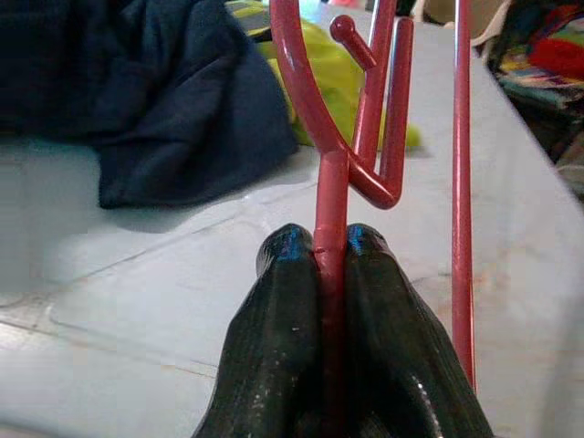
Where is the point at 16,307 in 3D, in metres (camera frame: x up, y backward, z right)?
(-0.043, -0.169, -0.127)

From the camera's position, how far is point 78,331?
0.166 m

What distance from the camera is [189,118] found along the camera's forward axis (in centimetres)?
23.8

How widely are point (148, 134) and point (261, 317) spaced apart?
0.665ft

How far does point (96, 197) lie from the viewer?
0.744ft

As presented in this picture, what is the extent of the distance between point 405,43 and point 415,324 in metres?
0.112

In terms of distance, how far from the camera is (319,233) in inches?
3.29

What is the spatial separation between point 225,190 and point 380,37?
0.154 m

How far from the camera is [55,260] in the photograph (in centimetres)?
18.9

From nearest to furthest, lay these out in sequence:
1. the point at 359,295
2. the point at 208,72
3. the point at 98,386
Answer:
the point at 359,295 → the point at 98,386 → the point at 208,72

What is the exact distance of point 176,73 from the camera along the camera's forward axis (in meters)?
0.254

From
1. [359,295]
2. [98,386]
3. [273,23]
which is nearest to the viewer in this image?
[359,295]

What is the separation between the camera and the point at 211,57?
26.0cm

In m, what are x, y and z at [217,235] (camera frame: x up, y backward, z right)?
(-0.012, -0.219, -0.044)

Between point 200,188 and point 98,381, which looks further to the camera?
point 200,188

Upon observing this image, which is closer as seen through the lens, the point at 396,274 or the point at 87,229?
the point at 396,274

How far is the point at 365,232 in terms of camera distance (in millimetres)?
85

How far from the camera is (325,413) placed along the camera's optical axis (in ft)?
0.226

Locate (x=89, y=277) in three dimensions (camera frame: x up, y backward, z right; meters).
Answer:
(-0.032, -0.185, -0.102)

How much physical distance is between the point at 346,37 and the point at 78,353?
165 millimetres

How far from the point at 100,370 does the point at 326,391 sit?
0.128m

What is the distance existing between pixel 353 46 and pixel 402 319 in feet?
0.270
